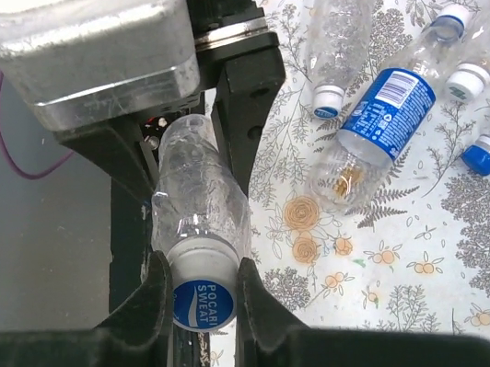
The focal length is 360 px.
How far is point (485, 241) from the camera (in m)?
0.332
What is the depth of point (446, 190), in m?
0.352
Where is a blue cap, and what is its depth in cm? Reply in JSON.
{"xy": [477, 158], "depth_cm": 32.1}
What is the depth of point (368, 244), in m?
0.370
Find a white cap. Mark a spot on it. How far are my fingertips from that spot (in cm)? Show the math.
Where the fingertips would meet: pixel (211, 264), depth: about 14.9 cm
White cap: pixel (467, 83), depth: about 32.4 cm
Ahead = object depth - fingertip depth = 32.4 - 14.9 = 17.5 cm
Right of the fingertips: about 23.0 cm
Down from the fingertips: about -14.2 cm
Total distance = sqrt(ahead^2 + right^2 + down^2) = sqrt(17.5^2 + 23.0^2 + (-14.2)^2) = 32.2 cm
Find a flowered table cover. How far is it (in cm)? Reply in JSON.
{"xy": [415, 262], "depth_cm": 35.0}
